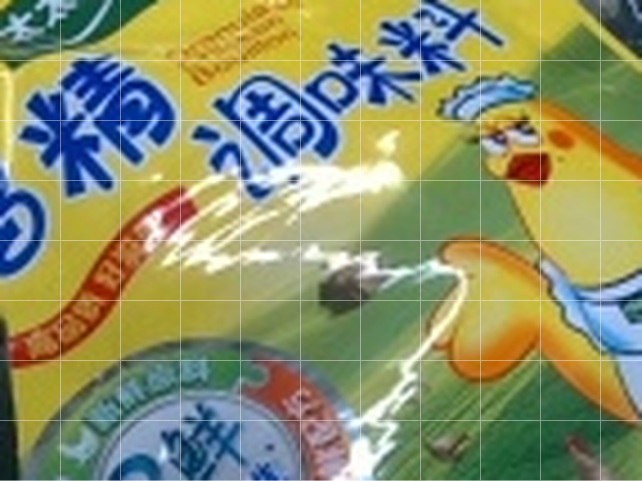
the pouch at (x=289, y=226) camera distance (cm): 14
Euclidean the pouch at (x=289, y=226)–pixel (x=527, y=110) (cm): 5
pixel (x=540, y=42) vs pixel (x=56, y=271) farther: pixel (x=540, y=42)
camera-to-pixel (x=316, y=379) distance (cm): 13
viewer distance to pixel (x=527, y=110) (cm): 16
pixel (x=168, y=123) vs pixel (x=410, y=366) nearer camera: pixel (x=410, y=366)
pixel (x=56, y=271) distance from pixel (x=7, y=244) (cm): 1
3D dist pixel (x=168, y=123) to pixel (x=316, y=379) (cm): 5
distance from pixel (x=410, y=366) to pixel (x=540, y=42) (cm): 7
